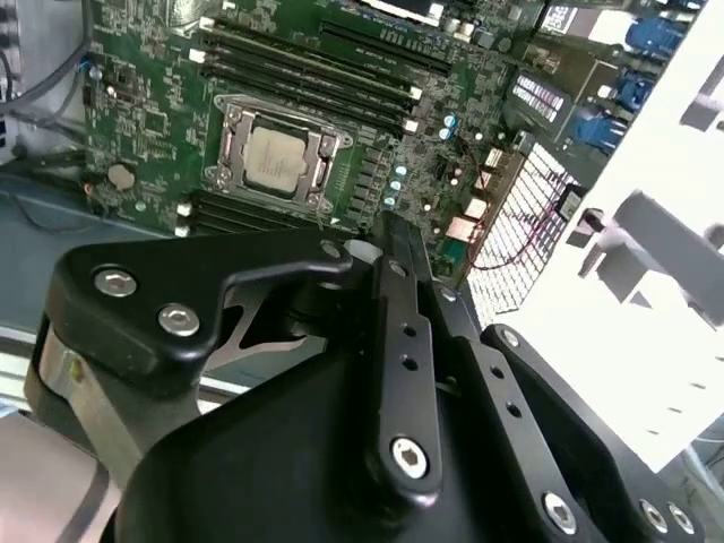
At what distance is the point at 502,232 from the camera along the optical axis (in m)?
0.298

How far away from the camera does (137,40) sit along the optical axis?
0.983 feet

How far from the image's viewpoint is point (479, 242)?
335mm

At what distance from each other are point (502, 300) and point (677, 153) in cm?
21.3

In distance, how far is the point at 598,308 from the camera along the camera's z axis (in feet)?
1.397

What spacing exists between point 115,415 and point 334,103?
0.286 m

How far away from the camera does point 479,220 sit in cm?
32.8

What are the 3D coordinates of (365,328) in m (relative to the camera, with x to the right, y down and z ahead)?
(0.001, 0.013, 0.097)

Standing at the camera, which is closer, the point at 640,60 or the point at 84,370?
the point at 84,370

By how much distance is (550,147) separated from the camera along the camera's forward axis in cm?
26.3

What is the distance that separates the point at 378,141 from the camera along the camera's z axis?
0.330 metres

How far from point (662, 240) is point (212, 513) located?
0.365m

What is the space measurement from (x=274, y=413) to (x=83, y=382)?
0.032m

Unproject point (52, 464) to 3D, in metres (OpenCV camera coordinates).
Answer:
(-0.262, 0.166, 0.378)

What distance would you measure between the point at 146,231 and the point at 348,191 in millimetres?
172

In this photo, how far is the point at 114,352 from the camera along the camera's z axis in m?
0.067

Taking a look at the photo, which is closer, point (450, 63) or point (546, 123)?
point (546, 123)

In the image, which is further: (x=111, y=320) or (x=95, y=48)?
(x=95, y=48)

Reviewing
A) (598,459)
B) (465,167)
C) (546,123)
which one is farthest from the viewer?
(465,167)

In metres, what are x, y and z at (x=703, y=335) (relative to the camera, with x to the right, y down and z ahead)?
(0.339, 0.066, 0.439)

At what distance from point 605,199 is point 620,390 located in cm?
38.0

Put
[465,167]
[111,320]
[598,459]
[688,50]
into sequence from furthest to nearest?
[465,167]
[688,50]
[598,459]
[111,320]

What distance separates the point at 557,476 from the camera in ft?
0.233
